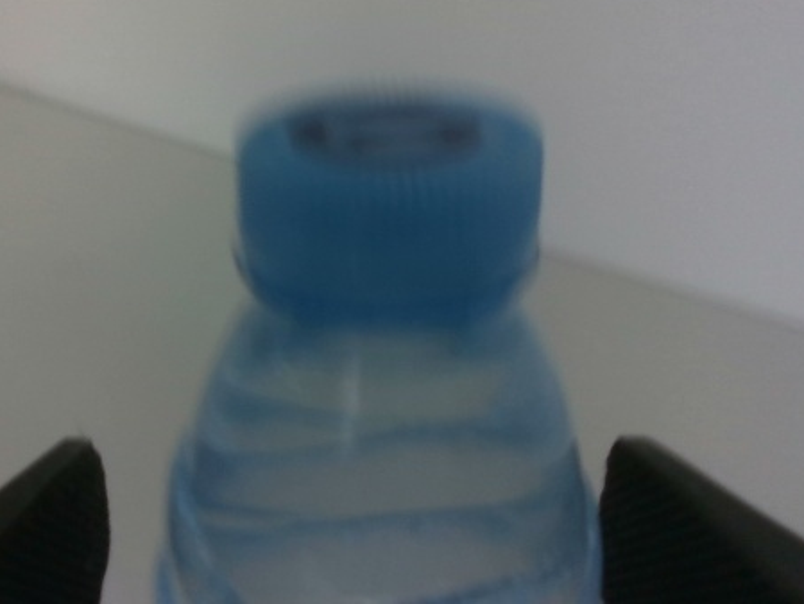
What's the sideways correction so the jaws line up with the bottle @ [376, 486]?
The left/right displacement of the bottle @ [376, 486] relative to the tool tip is 1.5 centimeters right.
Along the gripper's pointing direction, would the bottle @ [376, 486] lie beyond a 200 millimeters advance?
no
